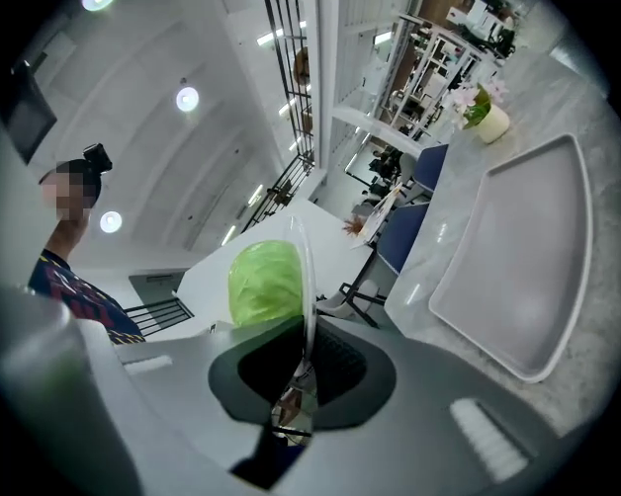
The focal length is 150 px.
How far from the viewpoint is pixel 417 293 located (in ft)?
1.203

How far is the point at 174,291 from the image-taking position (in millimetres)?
3435

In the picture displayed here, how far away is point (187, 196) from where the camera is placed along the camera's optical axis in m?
4.485

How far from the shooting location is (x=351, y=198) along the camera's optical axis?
627.9cm

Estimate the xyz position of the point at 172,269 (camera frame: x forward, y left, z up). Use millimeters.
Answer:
(4271, 4992, -799)

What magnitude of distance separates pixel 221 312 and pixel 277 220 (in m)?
2.573

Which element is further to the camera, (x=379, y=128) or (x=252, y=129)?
(x=252, y=129)

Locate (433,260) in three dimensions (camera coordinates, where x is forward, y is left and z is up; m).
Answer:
(0.372, -0.364, -0.038)

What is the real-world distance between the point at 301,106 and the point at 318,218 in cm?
314.0

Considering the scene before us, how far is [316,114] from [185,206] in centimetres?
547.8

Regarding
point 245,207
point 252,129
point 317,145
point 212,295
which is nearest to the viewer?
point 212,295

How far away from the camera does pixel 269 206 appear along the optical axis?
5524 mm

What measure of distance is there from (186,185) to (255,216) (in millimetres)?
2866

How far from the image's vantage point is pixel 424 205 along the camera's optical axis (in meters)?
0.641

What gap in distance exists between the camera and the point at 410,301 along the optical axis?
0.377m

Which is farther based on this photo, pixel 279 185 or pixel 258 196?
pixel 258 196

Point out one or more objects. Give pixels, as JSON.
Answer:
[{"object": "vegetable", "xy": [264, 283]}]

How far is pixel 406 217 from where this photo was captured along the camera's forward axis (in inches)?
26.73
